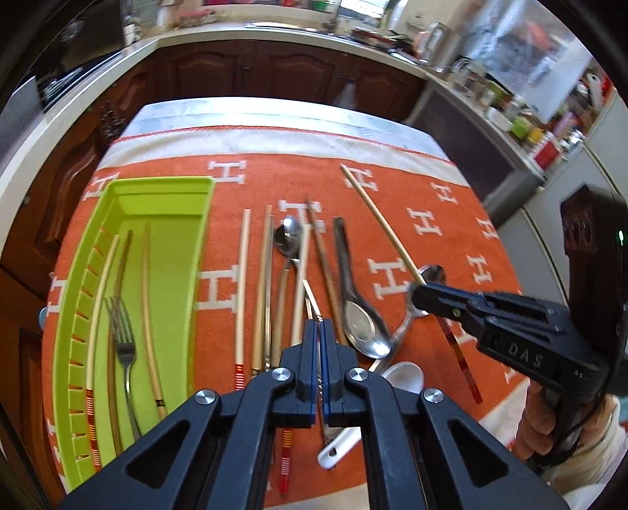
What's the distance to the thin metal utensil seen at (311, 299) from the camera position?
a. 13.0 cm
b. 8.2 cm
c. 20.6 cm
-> c.
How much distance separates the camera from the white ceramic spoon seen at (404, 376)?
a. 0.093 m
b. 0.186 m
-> b.
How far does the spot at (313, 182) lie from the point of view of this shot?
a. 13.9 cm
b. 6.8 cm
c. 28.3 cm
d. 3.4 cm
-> c.
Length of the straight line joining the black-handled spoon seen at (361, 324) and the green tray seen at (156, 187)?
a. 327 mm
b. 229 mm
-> b.
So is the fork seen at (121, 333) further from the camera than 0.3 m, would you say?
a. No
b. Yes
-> a.
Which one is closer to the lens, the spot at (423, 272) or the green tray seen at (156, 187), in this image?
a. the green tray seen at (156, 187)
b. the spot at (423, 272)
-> a.
